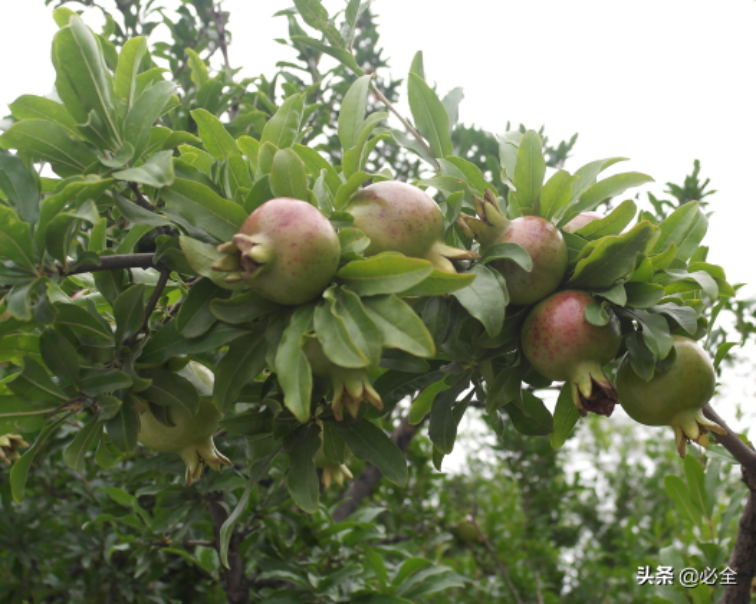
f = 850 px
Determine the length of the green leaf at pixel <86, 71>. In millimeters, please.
76 mm

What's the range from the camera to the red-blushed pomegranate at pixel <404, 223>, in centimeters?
50.8 cm

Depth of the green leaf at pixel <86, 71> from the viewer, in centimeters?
50.5 cm

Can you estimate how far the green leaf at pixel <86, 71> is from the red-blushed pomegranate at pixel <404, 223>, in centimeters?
20.9 cm

